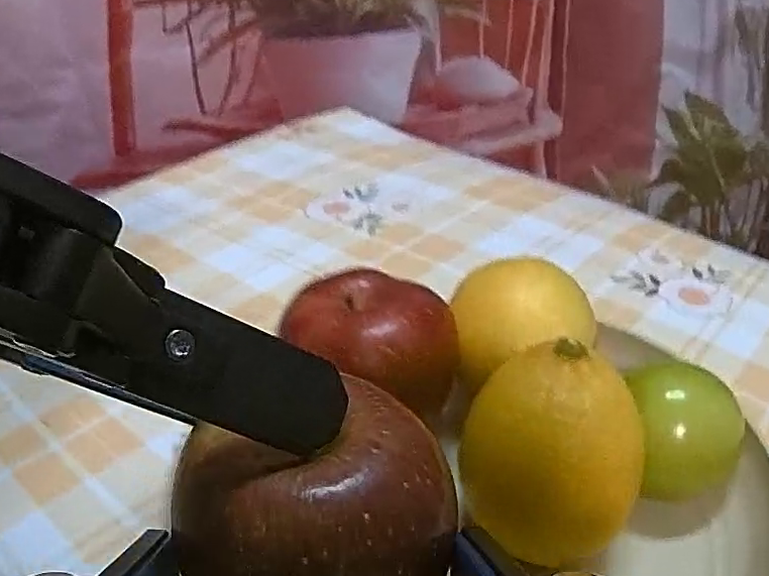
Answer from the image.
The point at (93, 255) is 15.0 centimeters above the work surface.
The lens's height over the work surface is 18.9 centimeters.
